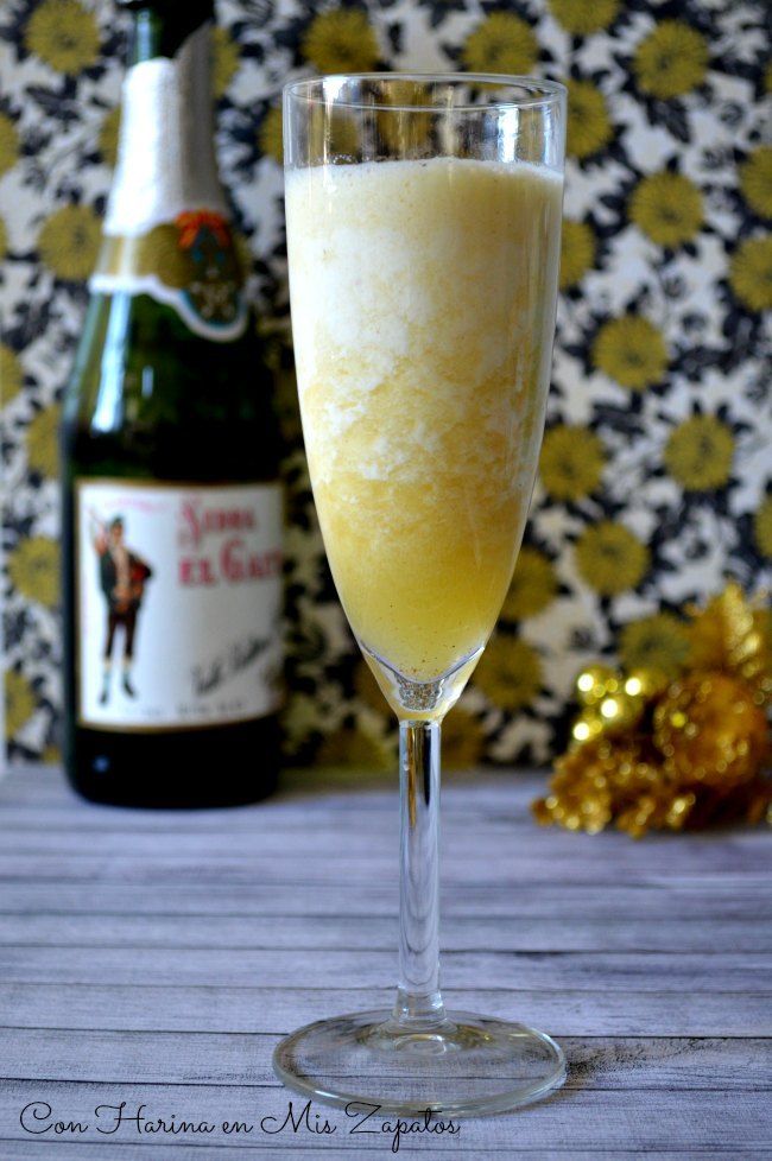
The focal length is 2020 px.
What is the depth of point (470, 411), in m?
0.447
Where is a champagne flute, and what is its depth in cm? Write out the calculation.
Pixel: (424, 480)
Edges: (417, 1114), (424, 81)
Span in pixels = √((424 - 417)² + (1114 - 81)²) = 1033 px
Actual span ≈ 23.1 cm
Distance from the camera = focal length · actual span / span in pixels = 2020 · 23.1 / 1033 = 45.2 cm
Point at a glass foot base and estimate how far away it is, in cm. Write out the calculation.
Pixel: (421, 1063)
Edges: (273, 1060), (565, 1067)
Span in pixels = √((565 - 273)² + (1067 - 1060)²) = 292 px
Actual span ≈ 6.6 cm
Distance from the camera = focal length · actual span / span in pixels = 2020 · 6.6 / 292 = 45.7 cm
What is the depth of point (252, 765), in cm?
67.8
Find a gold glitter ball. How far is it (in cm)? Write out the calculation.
Pixel: (710, 730)
Edges: (672, 684), (751, 778)
Span in pixels = √((751 - 672)² + (778 - 684)²) = 123 px
Actual span ≈ 3.9 cm
Distance from the camera = focal length · actual span / span in pixels = 2020 · 3.9 / 123 = 64.0 cm
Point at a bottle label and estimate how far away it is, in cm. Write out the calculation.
Pixel: (171, 197)
Edges: (159, 57), (195, 332)
Span in pixels = √((195 - 159)² + (332 - 57)²) = 277 px
Actual span ≈ 9.2 cm
Distance from the camera = focal length · actual span / span in pixels = 2020 · 9.2 / 277 = 67.1 cm
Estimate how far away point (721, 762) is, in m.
0.635
